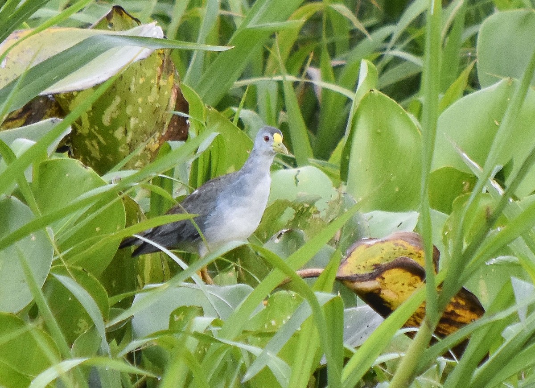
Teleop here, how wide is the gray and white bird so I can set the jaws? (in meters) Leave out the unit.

0.08

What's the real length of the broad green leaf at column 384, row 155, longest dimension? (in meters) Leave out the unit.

0.12

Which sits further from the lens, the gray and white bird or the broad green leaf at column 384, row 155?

gray and white bird

